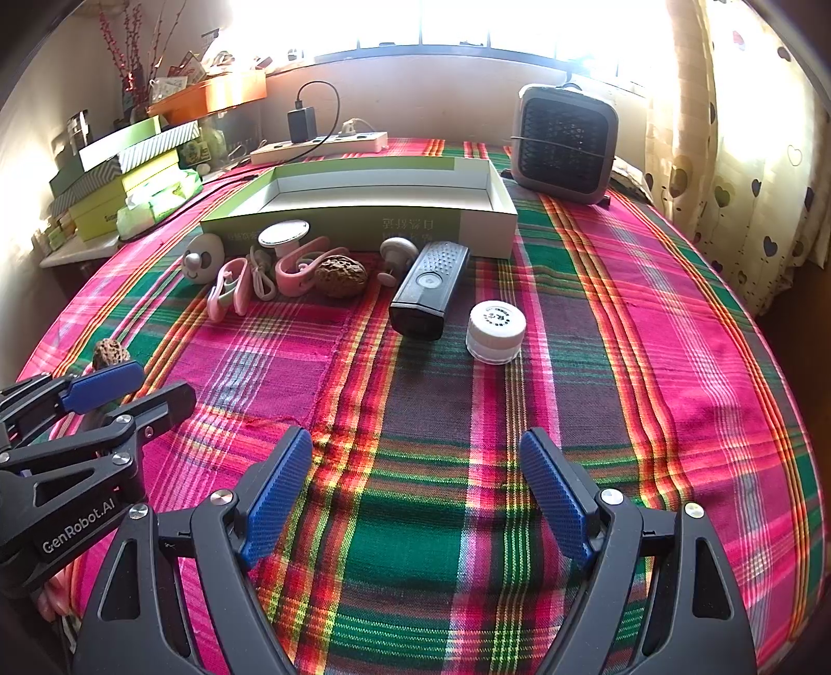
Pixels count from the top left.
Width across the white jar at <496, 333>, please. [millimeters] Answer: The estimated width of the white jar at <496, 333> is 27 mm.
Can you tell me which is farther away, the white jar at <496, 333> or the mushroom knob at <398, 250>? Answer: Between the white jar at <496, 333> and the mushroom knob at <398, 250>, the one lying at greater depth is the mushroom knob.
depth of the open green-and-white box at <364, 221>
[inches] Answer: The camera sees the open green-and-white box at <364, 221> at a depth of 7.8 in.
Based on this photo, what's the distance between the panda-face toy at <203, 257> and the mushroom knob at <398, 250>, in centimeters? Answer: The actual distance between the panda-face toy at <203, 257> and the mushroom knob at <398, 250> is close to 14.9 cm.
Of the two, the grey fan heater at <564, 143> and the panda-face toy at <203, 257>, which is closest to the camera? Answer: When the grey fan heater at <564, 143> and the panda-face toy at <203, 257> are compared by distance to the camera, the closer is the panda-face toy.
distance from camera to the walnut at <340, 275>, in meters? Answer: Measured from the camera, the walnut at <340, 275> is 0.168 m away.
